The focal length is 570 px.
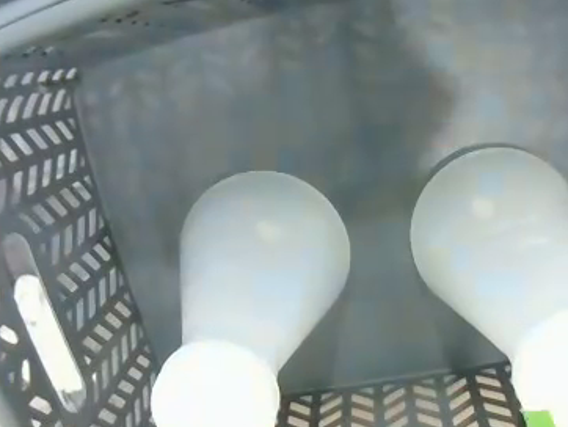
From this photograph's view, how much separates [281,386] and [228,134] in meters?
0.14

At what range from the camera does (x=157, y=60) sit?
0.886ft

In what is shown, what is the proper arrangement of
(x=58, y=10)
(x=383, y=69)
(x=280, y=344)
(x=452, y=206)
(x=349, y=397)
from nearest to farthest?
1. (x=58, y=10)
2. (x=280, y=344)
3. (x=452, y=206)
4. (x=383, y=69)
5. (x=349, y=397)

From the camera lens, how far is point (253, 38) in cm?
26.1

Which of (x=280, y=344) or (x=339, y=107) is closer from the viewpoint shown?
(x=280, y=344)

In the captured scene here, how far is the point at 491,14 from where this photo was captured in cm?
24.4

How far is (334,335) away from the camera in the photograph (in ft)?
0.99

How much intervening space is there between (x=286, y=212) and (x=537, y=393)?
0.14 metres

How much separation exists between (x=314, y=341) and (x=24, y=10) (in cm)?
22.4

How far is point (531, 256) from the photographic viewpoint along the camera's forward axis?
18.8 cm

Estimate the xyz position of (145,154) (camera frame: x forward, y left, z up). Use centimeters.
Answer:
(28.6, 7.1, 3.1)

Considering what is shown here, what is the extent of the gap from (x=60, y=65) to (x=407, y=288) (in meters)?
0.20

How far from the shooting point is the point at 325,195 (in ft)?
0.92

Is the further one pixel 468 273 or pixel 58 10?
pixel 468 273

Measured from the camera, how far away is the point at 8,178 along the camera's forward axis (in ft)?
0.73

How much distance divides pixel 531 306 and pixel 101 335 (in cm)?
20.3

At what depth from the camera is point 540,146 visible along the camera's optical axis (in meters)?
0.26

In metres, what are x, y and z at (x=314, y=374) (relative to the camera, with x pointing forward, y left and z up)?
(0.311, -0.017, -0.090)

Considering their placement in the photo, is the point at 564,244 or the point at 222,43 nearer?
the point at 564,244

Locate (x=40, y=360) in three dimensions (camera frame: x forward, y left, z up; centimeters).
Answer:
(22.0, 10.4, -5.9)

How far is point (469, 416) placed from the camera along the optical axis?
263 mm

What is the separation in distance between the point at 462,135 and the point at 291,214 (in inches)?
3.55

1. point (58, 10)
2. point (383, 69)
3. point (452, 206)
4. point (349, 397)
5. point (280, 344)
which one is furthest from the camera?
point (349, 397)
